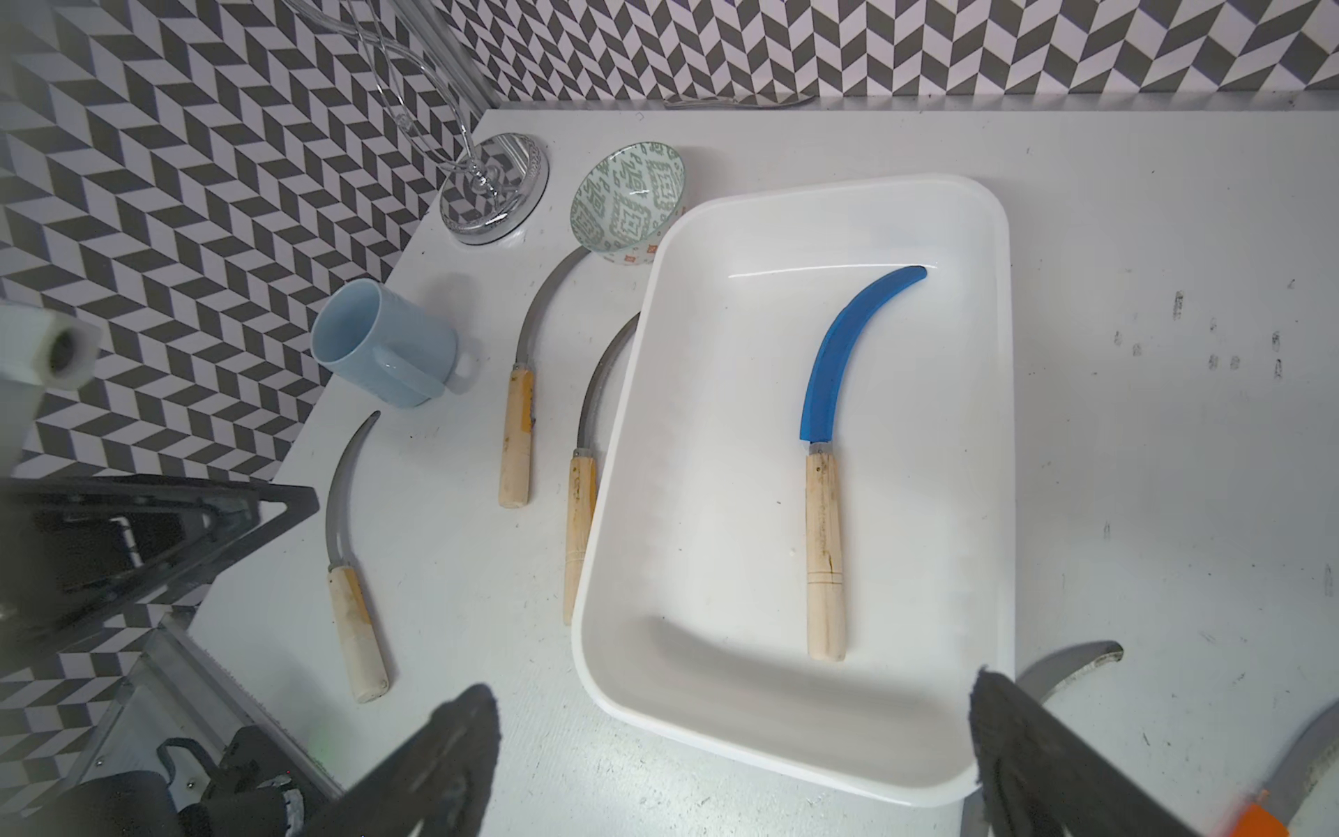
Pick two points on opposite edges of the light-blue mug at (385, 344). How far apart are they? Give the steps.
Actual size ≈ 9.7 cm
Endpoints: (361, 388), (410, 302)
Size in the image = √((410 - 361)² + (388 - 302)²) = 99 px
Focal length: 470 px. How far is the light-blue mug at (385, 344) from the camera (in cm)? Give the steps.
Distance from the camera = focal length × actual size / size in the image = 470 × 9.7 / 99 = 46.1 cm
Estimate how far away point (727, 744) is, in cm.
24.1
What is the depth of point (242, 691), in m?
0.45
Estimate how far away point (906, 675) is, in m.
0.29
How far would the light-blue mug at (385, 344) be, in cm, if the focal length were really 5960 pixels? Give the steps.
Distance from the camera = focal length × actual size / size in the image = 5960 × 9.7 / 99 = 584.0 cm
